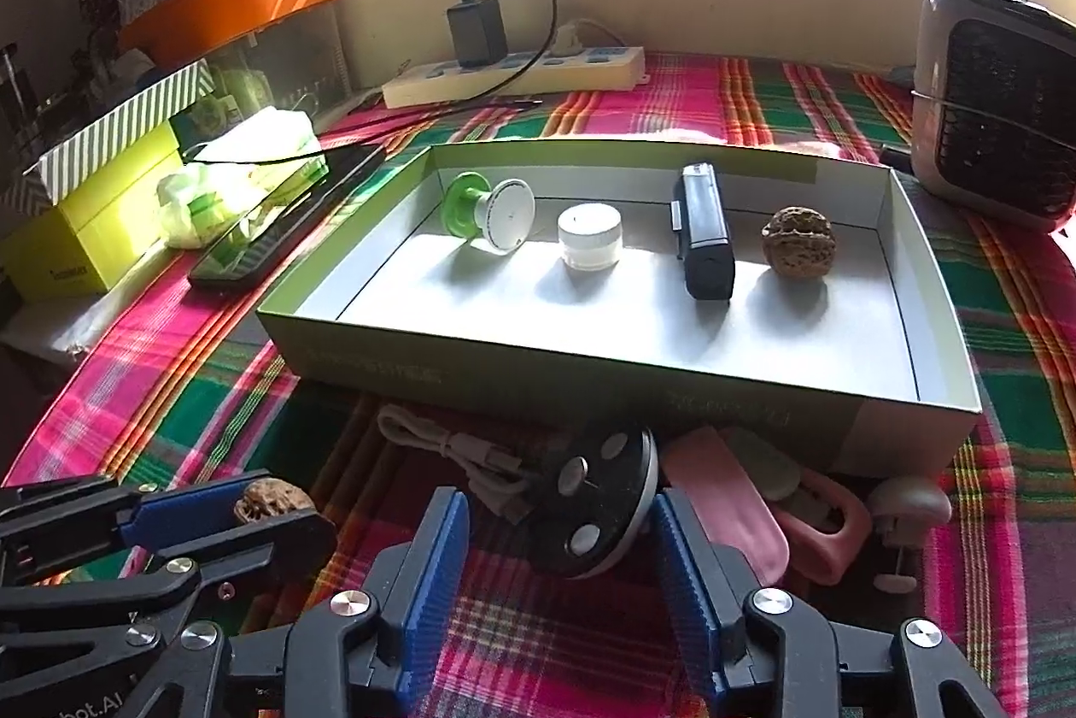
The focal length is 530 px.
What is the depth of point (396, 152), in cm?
36.1
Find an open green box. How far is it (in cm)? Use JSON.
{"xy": [602, 386], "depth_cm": 14.0}
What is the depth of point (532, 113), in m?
0.373
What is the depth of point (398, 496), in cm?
15.7
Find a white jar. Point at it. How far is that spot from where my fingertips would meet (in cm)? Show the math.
Where the fingertips would meet: at (558, 512), depth ≈ 12.9 cm
White jar: at (589, 234), depth ≈ 20.4 cm
Ahead = object depth − fingertip depth = 20.4 − 12.9 = 7.5 cm
Right of the fingertips ≈ 1.3 cm
Down from the fingertips ≈ -9.0 cm
Distance = √(ahead² + right² + down²) = √(7.5² + 1.3² + (-9.0)²) = 11.8 cm
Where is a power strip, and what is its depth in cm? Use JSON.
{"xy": [570, 75], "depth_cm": 39.5}
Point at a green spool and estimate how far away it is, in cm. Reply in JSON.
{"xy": [487, 211], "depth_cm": 21.5}
